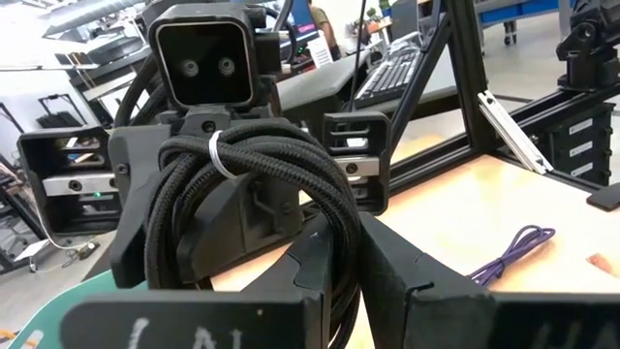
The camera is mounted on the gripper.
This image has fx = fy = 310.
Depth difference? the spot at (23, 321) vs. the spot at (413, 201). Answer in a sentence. From the camera, the spot at (23, 321) is more distant than the spot at (413, 201) by 196.6 cm.
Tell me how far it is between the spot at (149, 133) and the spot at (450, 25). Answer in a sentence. The distance separating the spot at (149, 133) and the spot at (450, 25) is roughly 45.9 cm.
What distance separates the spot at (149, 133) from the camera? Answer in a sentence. The estimated depth of the spot at (149, 133) from the camera is 14.2 cm.
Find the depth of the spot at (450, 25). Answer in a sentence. The camera sees the spot at (450, 25) at a depth of 45.1 cm.
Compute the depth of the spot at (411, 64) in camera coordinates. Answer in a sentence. The photo places the spot at (411, 64) at a depth of 92.1 cm.
